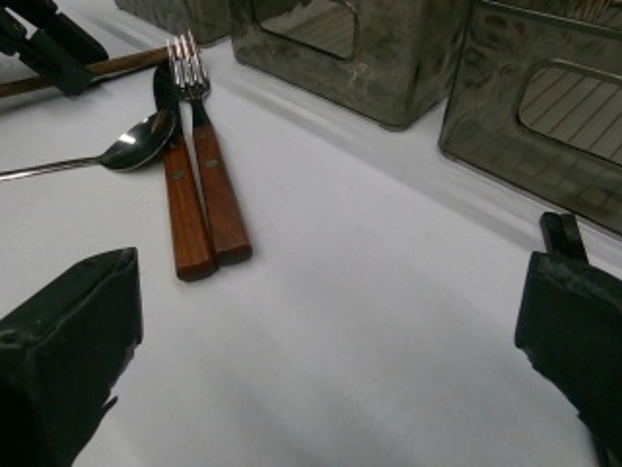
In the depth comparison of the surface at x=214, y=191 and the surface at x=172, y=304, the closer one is the surface at x=172, y=304.
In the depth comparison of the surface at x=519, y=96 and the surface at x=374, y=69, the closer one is the surface at x=519, y=96.
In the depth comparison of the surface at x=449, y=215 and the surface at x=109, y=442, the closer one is the surface at x=109, y=442.
